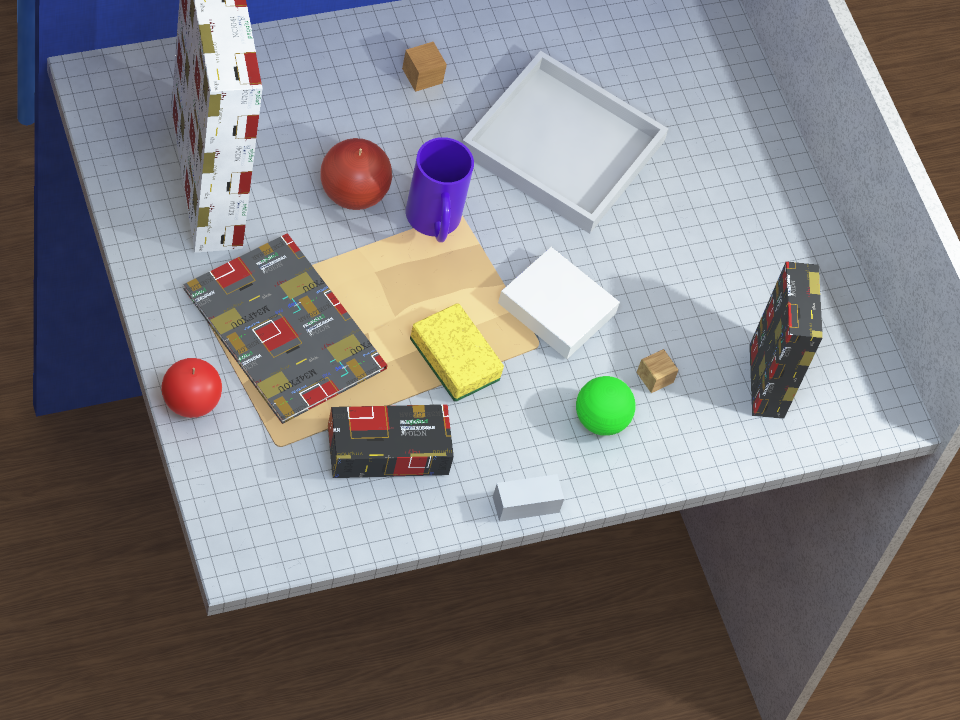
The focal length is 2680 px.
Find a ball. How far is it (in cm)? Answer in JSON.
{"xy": [605, 405], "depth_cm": 295.7}
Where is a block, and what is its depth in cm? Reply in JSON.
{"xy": [424, 66], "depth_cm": 319.8}
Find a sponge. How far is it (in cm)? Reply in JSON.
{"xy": [456, 352], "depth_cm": 299.8}
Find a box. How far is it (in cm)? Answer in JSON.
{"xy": [216, 118], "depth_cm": 284.3}
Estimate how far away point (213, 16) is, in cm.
285.2
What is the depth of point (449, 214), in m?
3.030
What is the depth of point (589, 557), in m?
3.890
